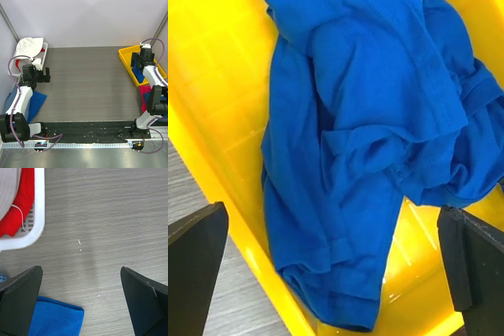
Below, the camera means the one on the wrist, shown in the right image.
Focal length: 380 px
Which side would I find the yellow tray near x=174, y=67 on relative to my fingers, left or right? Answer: left
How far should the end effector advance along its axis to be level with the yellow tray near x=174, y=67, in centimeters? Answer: approximately 15.5 cm
